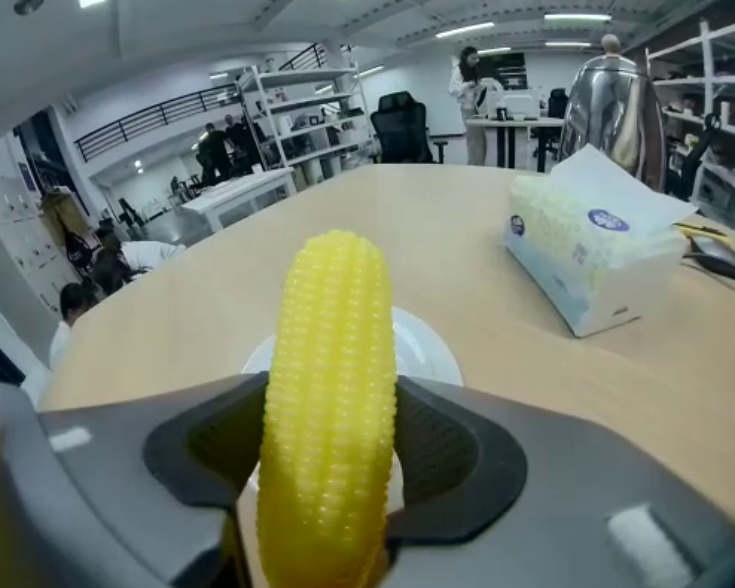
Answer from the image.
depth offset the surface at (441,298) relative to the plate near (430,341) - 45 mm
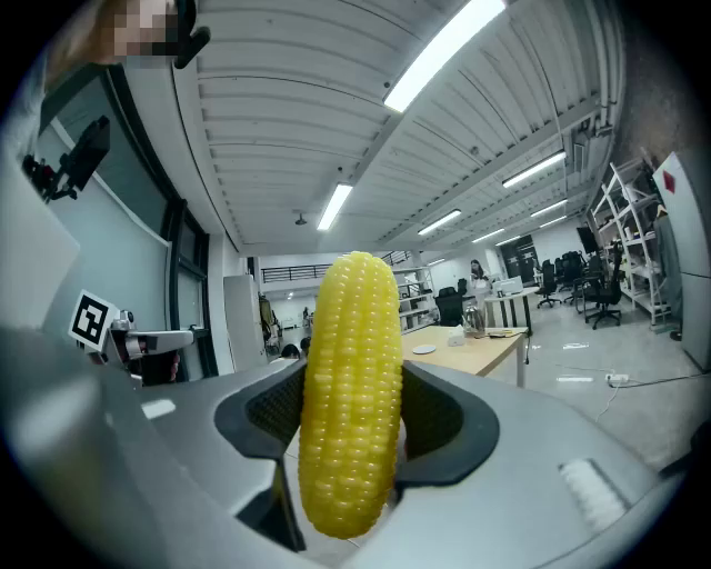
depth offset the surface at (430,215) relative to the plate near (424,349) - 2282 mm
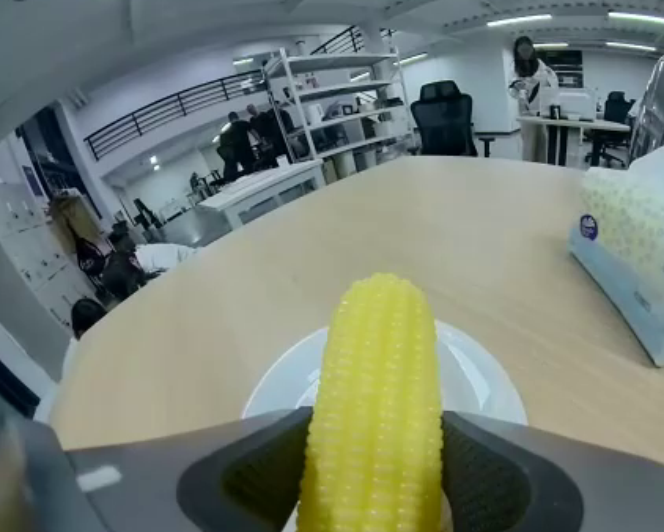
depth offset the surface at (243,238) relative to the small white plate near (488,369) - 380 mm
